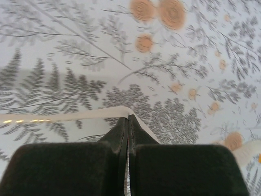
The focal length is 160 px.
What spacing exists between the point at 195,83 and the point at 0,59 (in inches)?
8.42

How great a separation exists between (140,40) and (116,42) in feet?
0.10

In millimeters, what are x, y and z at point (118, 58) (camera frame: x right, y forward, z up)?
(-14, 174, 42)

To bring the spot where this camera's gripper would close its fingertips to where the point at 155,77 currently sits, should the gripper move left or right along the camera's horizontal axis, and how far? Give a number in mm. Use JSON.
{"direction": "right", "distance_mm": 30}

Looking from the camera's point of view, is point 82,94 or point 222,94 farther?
point 222,94

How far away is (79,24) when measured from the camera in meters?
0.16

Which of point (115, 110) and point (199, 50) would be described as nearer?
point (115, 110)

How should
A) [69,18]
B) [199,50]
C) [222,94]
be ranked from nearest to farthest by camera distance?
1. [69,18]
2. [199,50]
3. [222,94]

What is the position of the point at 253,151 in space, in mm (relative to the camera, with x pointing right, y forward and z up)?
(211, 275, -94)

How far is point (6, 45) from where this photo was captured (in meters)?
0.14

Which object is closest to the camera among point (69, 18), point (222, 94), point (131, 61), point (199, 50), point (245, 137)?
point (69, 18)

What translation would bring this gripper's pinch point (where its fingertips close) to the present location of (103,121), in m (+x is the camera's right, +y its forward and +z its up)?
(-0.028, 0.023, -0.006)

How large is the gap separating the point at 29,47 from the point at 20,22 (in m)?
0.02

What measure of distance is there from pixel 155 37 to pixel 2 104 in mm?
167

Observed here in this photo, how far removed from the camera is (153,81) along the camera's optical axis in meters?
0.19

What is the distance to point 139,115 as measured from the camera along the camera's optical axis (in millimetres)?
188

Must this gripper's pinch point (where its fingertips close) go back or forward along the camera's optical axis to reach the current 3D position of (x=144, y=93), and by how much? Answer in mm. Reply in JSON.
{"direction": "forward", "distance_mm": 39}

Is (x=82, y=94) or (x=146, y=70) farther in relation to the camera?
(x=146, y=70)

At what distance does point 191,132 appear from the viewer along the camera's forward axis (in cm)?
21.9

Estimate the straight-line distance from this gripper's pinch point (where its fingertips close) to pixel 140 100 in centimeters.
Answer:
4.3

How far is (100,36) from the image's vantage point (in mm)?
165

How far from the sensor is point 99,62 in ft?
0.55

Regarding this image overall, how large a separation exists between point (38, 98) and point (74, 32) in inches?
2.79

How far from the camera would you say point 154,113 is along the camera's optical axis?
19.5cm

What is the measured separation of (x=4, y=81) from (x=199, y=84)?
0.22 meters

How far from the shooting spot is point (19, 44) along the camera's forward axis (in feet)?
0.46

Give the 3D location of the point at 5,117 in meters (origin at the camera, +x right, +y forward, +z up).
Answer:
(-0.110, 0.139, -0.017)
